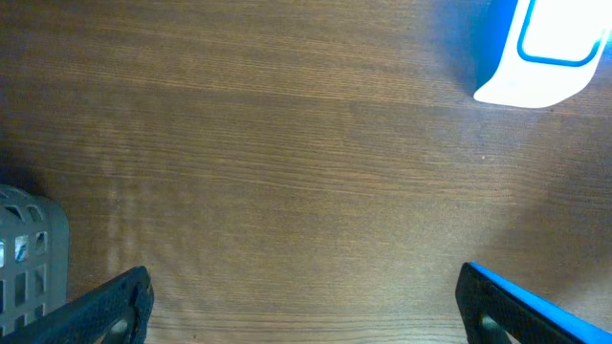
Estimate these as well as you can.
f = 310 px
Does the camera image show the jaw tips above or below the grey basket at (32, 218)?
below
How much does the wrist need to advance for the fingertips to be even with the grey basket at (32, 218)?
170 mm
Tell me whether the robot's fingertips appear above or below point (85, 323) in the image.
above
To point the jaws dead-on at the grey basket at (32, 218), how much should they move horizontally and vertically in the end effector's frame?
left: 258 mm, then down: 94 mm
